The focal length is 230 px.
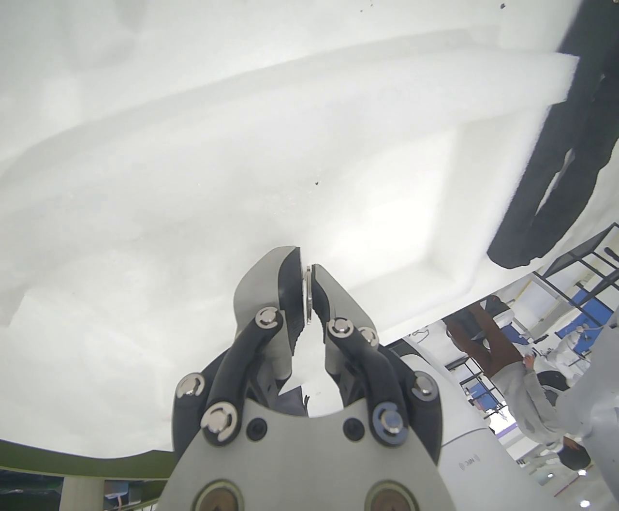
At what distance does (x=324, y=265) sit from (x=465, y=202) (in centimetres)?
9.7

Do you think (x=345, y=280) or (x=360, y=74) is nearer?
(x=360, y=74)

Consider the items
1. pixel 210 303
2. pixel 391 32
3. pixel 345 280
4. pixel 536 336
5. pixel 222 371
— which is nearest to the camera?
pixel 222 371

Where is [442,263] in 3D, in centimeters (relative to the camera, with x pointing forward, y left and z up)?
(17.5, -10.7, 0.0)

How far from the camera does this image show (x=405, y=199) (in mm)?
143

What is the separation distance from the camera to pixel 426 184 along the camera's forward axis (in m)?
0.141

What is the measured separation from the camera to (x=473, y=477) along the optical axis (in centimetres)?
34.5

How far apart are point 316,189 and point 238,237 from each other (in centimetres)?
4.9

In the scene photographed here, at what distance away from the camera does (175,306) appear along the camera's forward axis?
0.464 feet

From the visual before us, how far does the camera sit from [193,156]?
0.313 ft

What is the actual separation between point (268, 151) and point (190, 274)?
79 mm

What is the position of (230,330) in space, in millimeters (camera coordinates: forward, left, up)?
(169, 53, -50)

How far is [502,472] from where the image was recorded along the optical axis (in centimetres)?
34.9

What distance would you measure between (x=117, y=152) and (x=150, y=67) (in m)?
0.033

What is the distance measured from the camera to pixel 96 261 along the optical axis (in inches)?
4.34

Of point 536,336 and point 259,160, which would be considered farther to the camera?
point 536,336

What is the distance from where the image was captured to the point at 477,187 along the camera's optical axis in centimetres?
13.0

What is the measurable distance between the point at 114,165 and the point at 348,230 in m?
0.120

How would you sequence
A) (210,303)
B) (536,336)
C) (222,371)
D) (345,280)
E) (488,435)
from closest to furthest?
(222,371) → (210,303) → (345,280) → (488,435) → (536,336)

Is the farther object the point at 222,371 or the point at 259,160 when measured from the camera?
the point at 259,160

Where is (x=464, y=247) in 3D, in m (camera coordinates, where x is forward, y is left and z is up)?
(0.154, -0.109, 0.010)

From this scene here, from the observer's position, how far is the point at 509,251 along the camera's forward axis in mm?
231

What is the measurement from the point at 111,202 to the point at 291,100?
88 mm
